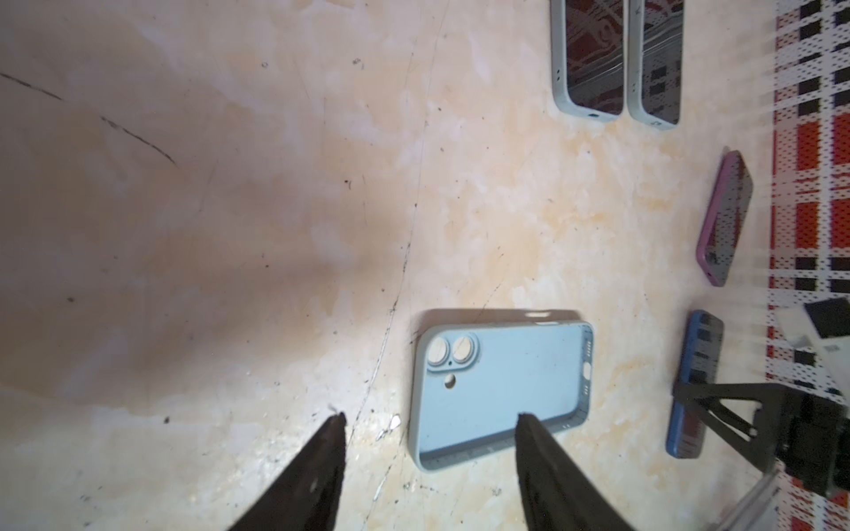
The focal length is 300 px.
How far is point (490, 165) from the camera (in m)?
0.187
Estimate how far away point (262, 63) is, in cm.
12.6
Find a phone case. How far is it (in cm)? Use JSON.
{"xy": [491, 373], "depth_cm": 19.0}
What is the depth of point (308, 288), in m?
0.137
